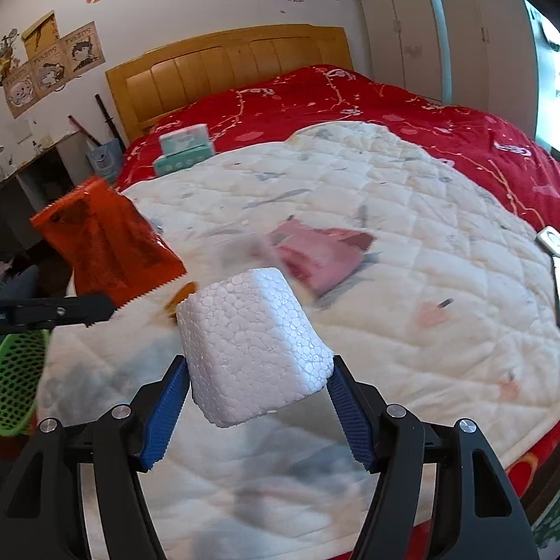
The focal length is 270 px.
Suppose the pink wrapper were placed in the white styrofoam block seen at <253, 345>'s spot. Would it appear larger in the camera image than it does now?

Yes.

If this photo were flipped upside down, would the white styrofoam block seen at <253, 345> appear below the pink wrapper?

No.

